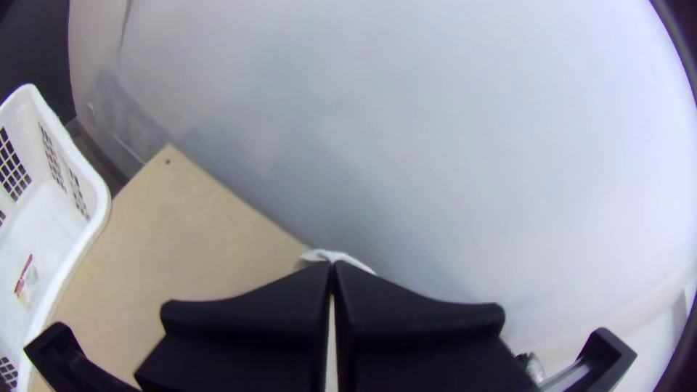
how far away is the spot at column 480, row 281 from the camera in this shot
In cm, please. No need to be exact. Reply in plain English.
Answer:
The z-distance from the camera to the spot at column 480, row 281 is 53 cm.
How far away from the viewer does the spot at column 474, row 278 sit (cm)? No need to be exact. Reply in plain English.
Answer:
The z-distance from the camera to the spot at column 474, row 278 is 53 cm.
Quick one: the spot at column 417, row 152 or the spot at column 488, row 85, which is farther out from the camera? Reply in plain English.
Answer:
Between the spot at column 488, row 85 and the spot at column 417, row 152, the one lying at greater depth is the spot at column 417, row 152.
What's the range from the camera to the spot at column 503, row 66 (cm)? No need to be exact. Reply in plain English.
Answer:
The range from the camera to the spot at column 503, row 66 is 23 cm.
